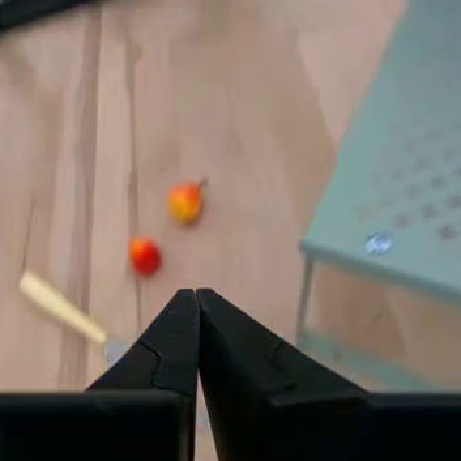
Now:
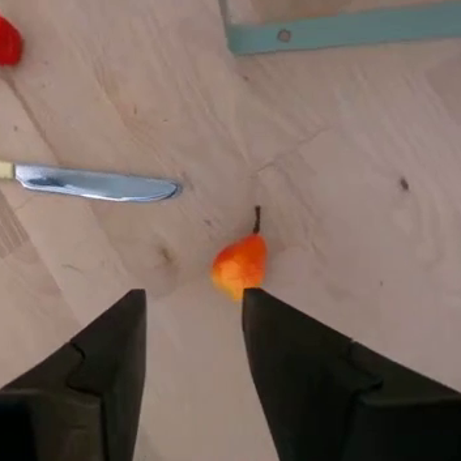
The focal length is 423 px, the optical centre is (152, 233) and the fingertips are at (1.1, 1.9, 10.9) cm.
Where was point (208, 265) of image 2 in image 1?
out of view
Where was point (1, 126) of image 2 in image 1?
[115, 307]
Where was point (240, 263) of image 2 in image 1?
out of view
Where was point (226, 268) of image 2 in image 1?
out of view
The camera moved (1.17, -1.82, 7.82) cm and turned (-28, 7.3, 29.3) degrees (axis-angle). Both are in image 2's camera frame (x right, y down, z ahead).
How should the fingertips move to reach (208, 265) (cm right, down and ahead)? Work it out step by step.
Match in image 1: out of view, so can't triangulate
Estimated depth ~ 24.2 cm
Right of the camera = (x - centre x) * depth / focal length = (208 - 152) * 24.2 / 423 = 3.2 cm
Down from the camera = (y - centre y) * depth / focal length = (265 - 233) * 24.2 / 423 = 1.8 cm
From the fingertips = (right, down, depth) - fingertips = (3.2, 1.8, 24.2) - (1.1, 1.9, 10.9) = (2.1, -0.1, 13.3) cm
Between the fingers? no
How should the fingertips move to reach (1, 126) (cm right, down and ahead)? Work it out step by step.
Match in image 1: (115, 307)
Lens distortion: small
Without the rotation = (115, 307) rotated by (28, -7.3, -29.3) degrees = (48, 128)
Disparity in x = 48 - 1 = 47 px
Pixels from centre = 48 - 152 = -104 px
Depth = (focal length * move right - pixels from centre * move ahead) / disparity = (423 * 1.17 - (-104) * 7.82) / 47 = (494.91 - (-813.28)) / 47 = 1308.19 / 47 = 27.8 cm
Right of the camera = (x - centre x) * depth / focal length = (1 - 152) * 27.8 / 423 = -9.9 cm
Down from the camera = (y - centre y) * depth / focal length = (126 - 233) * 27.8 / 423 = -7.0 cm
From the fingertips = (right, down, depth) - fingertips = (-9.9, -7.0, 27.8) - (1.1, 1.9, 10.9) = (-11.0, -8.9, 16.9) cm
Between the fingers? no
